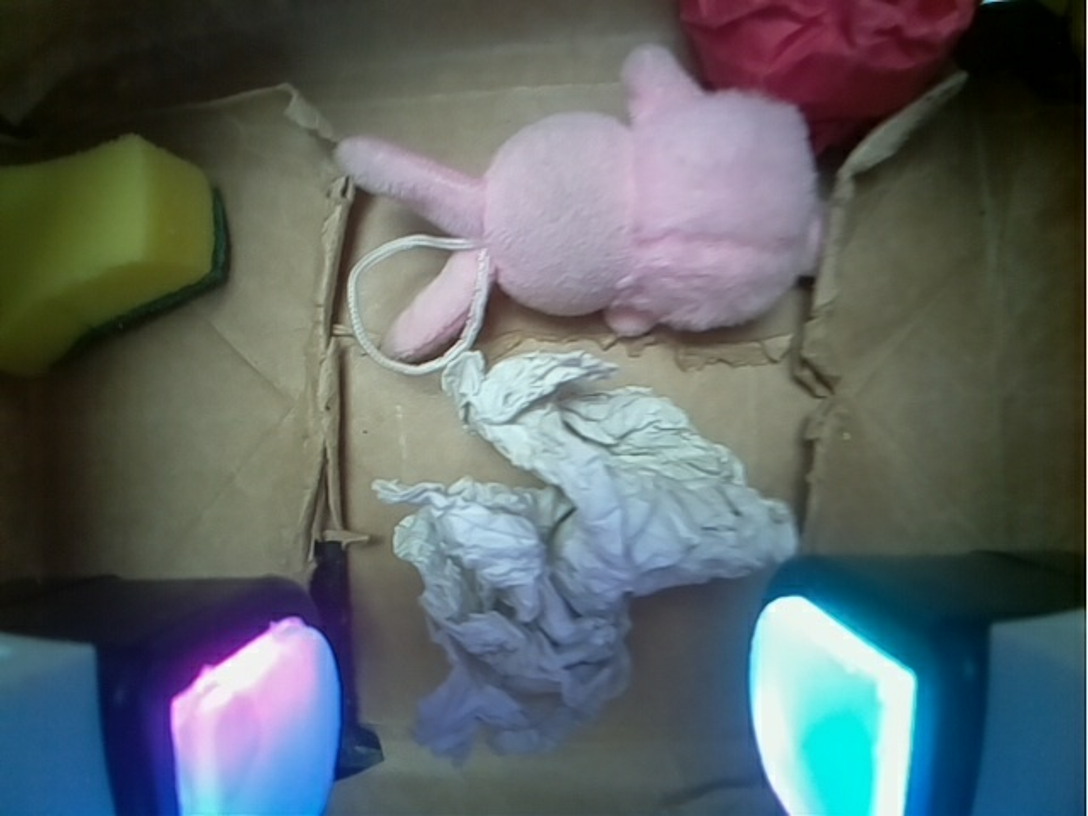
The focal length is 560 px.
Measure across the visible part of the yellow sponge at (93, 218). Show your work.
Actual size ≈ 3.8 cm
Opposite edges: (77, 153), (121, 324)
Size in the image = sqrt((121 - 77)^2 + (324 - 153)^2) = 177 px
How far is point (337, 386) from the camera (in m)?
0.13
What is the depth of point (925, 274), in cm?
11.9
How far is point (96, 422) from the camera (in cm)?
13.5
